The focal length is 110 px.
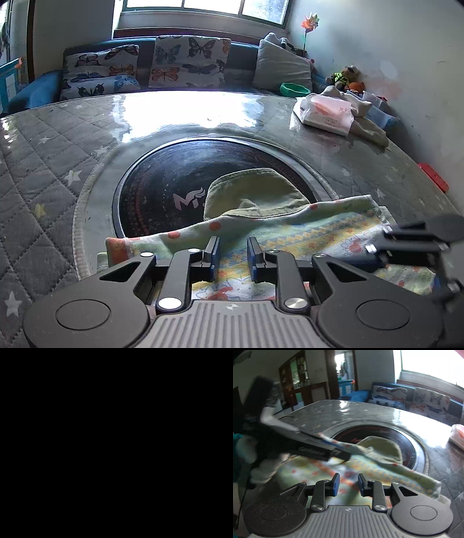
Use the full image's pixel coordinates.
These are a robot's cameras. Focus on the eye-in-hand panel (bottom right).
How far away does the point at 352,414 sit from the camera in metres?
0.43

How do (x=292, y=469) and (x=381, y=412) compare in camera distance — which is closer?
(x=292, y=469)

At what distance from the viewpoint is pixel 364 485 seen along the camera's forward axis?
9.8cm

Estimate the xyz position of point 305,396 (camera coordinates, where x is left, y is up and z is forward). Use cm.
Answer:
(127.8, 159.7, 272.2)

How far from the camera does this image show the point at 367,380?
1.77 meters

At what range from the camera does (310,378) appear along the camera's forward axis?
249.7 centimetres

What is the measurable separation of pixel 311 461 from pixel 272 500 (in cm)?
15.5

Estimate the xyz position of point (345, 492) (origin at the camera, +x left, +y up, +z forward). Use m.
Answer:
(0.005, -0.060, 0.146)

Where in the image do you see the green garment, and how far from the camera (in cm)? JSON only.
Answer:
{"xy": [383, 448], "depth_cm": 22.8}

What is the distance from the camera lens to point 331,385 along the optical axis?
2394mm

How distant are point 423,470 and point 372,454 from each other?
11.8cm

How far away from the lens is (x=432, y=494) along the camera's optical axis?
0.12 meters

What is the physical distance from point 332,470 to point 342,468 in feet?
0.06

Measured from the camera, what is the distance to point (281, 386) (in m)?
3.48

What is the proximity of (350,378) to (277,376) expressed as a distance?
3264 millimetres

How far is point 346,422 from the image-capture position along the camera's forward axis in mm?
378

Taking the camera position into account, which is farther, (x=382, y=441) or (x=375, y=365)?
(x=375, y=365)

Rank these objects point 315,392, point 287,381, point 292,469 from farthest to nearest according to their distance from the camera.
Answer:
point 287,381 → point 315,392 → point 292,469
